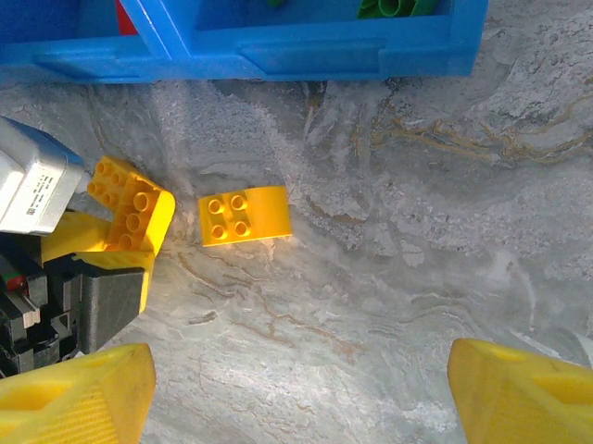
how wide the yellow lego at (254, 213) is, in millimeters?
31 millimeters.
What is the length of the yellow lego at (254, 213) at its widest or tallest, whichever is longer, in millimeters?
57 millimeters.
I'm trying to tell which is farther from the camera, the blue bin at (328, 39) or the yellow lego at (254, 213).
The yellow lego.
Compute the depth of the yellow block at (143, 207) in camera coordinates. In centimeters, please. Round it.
25 centimeters.
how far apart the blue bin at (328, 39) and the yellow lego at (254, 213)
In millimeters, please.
104 millimeters.
